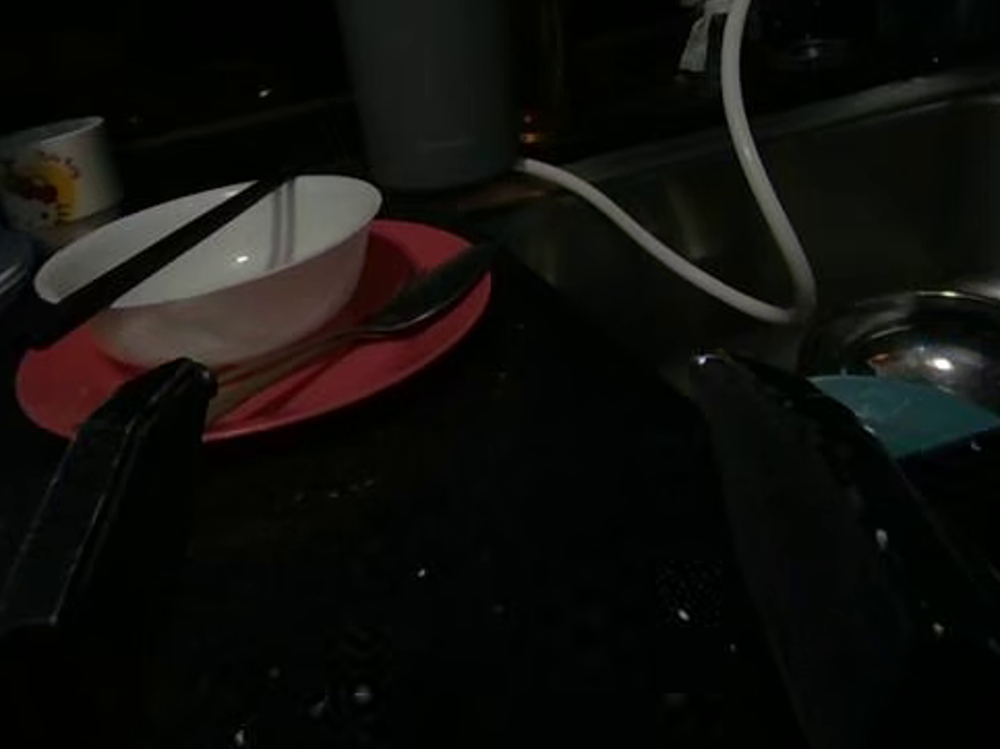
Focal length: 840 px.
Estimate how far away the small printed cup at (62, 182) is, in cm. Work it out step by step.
Actual size ≈ 7.7 cm
Opposite edges: (1, 199), (115, 168)
Apparent size = √((115 - 1)² + (199 - 168)²) = 118 px
Distance = focal length × actual size / apparent size = 840 × 7.7 / 118 = 54.8 cm
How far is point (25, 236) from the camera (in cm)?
55.7
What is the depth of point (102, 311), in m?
0.320
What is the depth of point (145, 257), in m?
0.344
